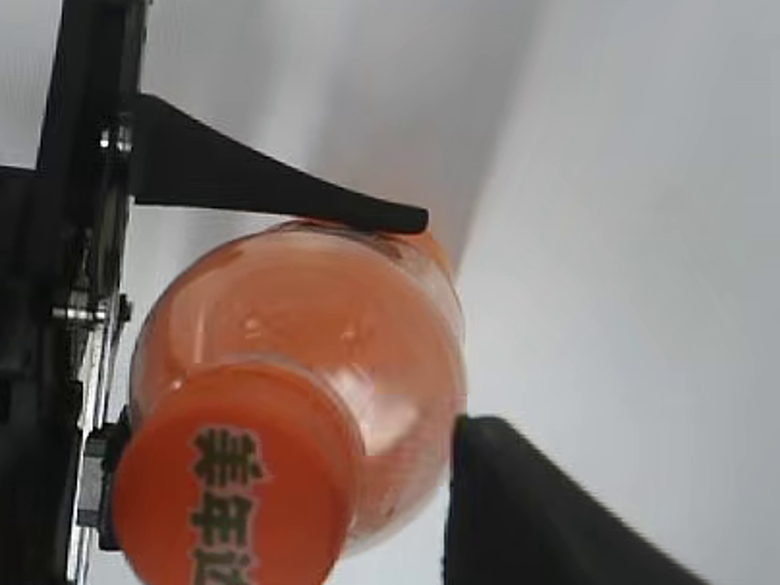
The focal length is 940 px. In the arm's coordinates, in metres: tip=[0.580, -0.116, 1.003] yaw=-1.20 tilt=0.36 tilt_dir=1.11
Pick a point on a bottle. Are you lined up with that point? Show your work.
Bottle: pixel (300, 371)
Spot straight below the gripper: (246, 494)
Gap right in the picture ≈ 0.005 m
Gap up in the picture ≈ 0.014 m
Picture right, in the arm's axes = (cos(yaw), sin(yaw)) = (cos(-1.20), sin(-1.20)) = (0.362, -0.932)
Picture up, in the arm's axes = (-sin(yaw), cos(yaw)) = (0.932, 0.362)
Move = gap right · picture right + gap up · picture up = 0.005 · (0.362, -0.932) + 0.014 · (0.932, 0.362) = (0.015, 0.000) m
Target = tip + move = (0.580, -0.116) + (0.015, 0.000) = (0.595, -0.116) m
Distance to move = √(0.015² + 0.000²) = 0.015 m
Lined up (within 0.02 m)? 0.015 < 0.02, so yes
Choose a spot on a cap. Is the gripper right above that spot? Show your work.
Cap: pixel (236, 481)
Spot straight below the gripper: (246, 494)
Gap right in the picture ≈ 0.001 m
Gap up in the picture ≈ 0.004 m
Picture right, in the arm's axes = (cos(yaw), sin(yaw)) = (cos(-1.20), sin(-1.20)) = (0.362, -0.932)
Picture up, in the arm's axes = (-sin(yaw), cos(yaw)) = (0.932, 0.362)
Move = gap right · picture right + gap up · picture up = 0.001 · (0.362, -0.932) + 0.004 · (0.932, 0.362) = (0.004, 0.001) m
Target = tip + move = (0.580, -0.116) + (0.004, 0.001) = (0.584, -0.115) m
Distance to move = √(0.004² + 0.001²) = 0.004 m
Lined up (within 0.02 m)? 0.004 < 0.02, so yes
